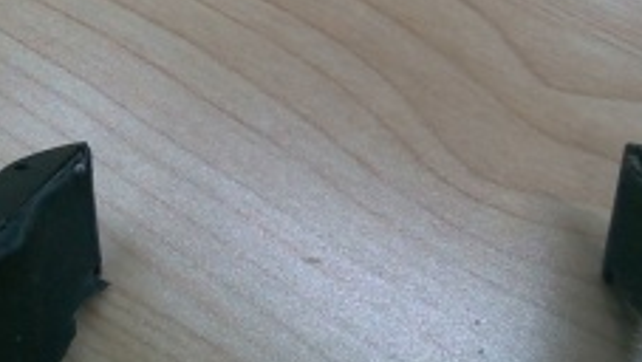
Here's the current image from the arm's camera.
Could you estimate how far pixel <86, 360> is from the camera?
9.6 cm
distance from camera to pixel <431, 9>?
12.7 cm
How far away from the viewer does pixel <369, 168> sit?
11.2 cm
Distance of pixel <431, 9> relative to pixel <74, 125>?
7.5 cm
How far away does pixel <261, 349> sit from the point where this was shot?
9.8 cm
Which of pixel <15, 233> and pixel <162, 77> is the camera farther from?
Pixel <162, 77>
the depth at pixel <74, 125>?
11.3 cm
